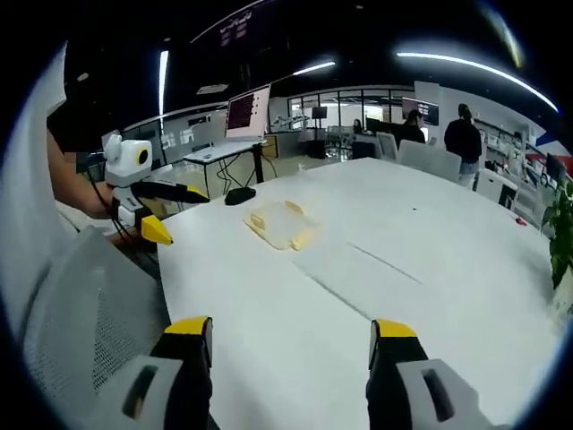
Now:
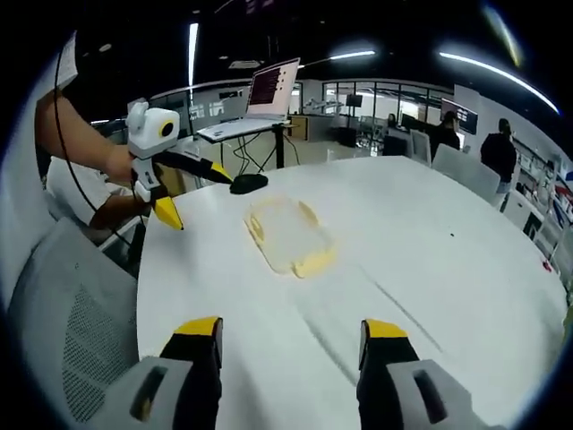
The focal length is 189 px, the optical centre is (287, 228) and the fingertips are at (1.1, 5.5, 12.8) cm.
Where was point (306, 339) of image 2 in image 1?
[312, 287]
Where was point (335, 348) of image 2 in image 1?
[335, 290]
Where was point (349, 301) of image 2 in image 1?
[339, 260]
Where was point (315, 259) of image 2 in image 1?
[307, 236]
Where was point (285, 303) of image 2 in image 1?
[290, 267]
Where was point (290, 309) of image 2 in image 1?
[295, 270]
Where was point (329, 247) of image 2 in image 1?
[317, 228]
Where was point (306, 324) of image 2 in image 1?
[308, 277]
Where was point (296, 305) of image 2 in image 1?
[297, 267]
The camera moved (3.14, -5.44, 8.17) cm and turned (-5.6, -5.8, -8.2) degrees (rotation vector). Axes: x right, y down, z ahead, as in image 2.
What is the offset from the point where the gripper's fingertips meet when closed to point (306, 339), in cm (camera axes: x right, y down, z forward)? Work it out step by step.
Match in image 1: (312, 287)
Lens distortion: too large to triangulate
Estimated depth ≈ 17.4 cm
Right of the camera ≈ 2.0 cm
Down from the camera ≈ 11.7 cm
Offset = (right, down, depth) − fingertips = (2.0, 11.7, 17.4) − (1.1, 5.5, 12.8) = (0.9, 6.2, 4.6) cm
Between the fingers? no
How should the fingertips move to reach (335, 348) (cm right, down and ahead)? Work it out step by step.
Match in image 1: (335, 290)
Lens distortion: too large to triangulate
Estimated depth ≈ 16.4 cm
Right of the camera ≈ 5.0 cm
Down from the camera ≈ 12.5 cm
Offset = (right, down, depth) − fingertips = (5.0, 12.5, 16.4) − (1.1, 5.5, 12.8) = (3.9, 7.0, 3.6) cm
Between the fingers? no
